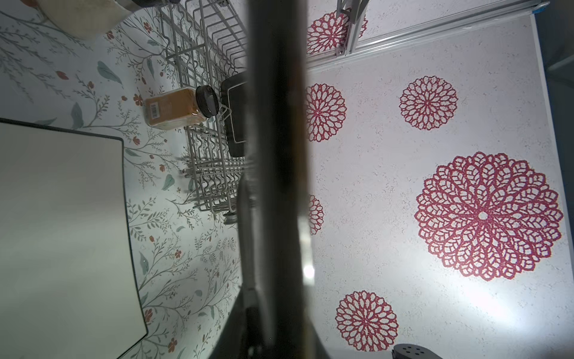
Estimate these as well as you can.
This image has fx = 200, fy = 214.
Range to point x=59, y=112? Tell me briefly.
Around 0.208 m.

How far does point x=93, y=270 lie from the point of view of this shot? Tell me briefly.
0.206 m from the camera.

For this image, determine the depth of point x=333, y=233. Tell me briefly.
It's 0.773 m away.

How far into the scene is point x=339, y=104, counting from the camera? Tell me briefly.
Close to 0.761 m.

